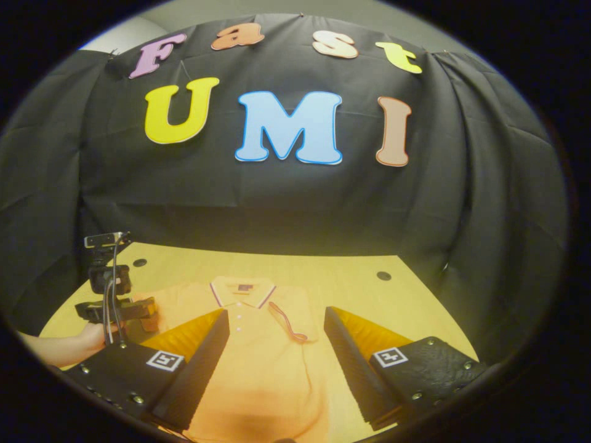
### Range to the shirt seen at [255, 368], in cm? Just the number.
25.2

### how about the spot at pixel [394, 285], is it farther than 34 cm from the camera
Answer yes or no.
Yes.

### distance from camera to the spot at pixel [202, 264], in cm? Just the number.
56.2

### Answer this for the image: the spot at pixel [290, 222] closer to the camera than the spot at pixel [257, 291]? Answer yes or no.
No.

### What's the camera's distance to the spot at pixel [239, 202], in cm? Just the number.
62.3

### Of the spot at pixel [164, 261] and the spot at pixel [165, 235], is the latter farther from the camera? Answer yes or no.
Yes.

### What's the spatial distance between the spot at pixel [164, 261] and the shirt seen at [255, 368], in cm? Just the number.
48.9

